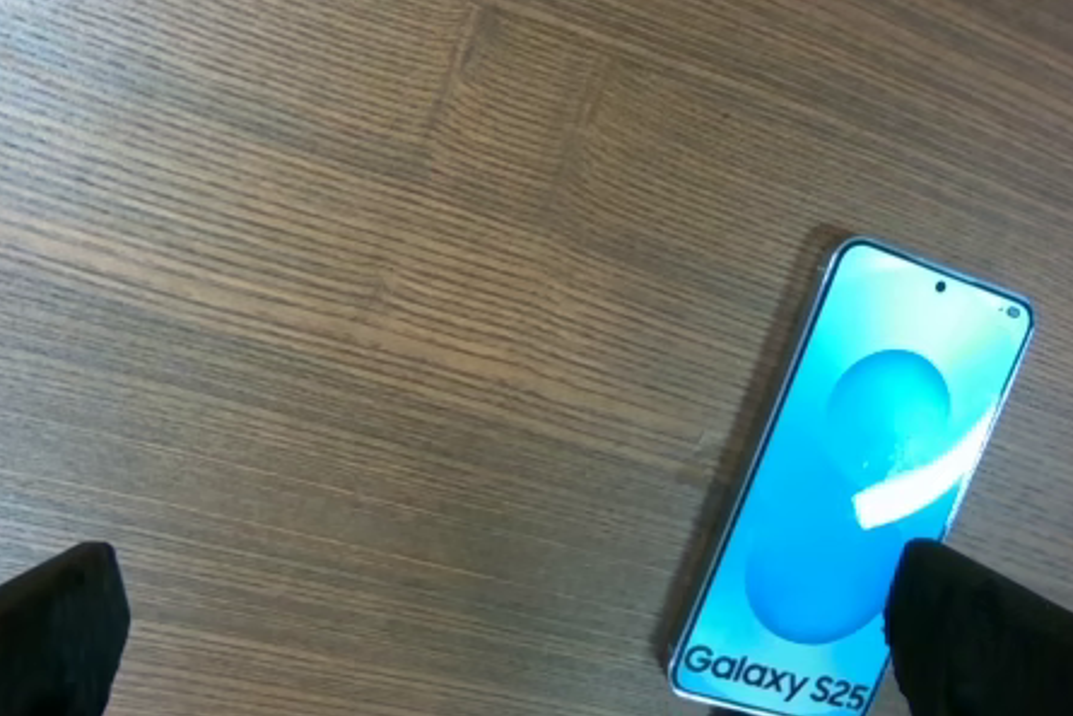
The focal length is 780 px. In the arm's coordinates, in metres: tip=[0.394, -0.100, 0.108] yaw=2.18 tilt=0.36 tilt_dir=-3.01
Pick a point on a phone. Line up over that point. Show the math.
Phone: pixel (912, 343)
Where the gripper would land: (431, 369)
Gap right in the picture ≈ 0.143 m
Gap up in the picture ≈ 0.005 m
Picture right, in the arm's axes = (cos(yaw), sin(yaw)) = (cos(2.18), sin(2.18)) = (-0.572, 0.820)
Picture up, in the arm's axes = (-sin(yaw), cos(yaw)) = (-0.820, -0.572)
Move = gap right × picture right + gap up × picture up = 0.143 × (-0.572, 0.820) + 0.005 × (-0.820, -0.572) = (-0.086, 0.114) m
Goal = tip + move = (0.394, -0.100) + (-0.086, 0.114) = (0.308, 0.014) m
Distance to move = √((-0.086)² + 0.114²) = 0.143 m
Lined up before the move (within 0.02 m)? 0.143 ≥ 0.02, so no
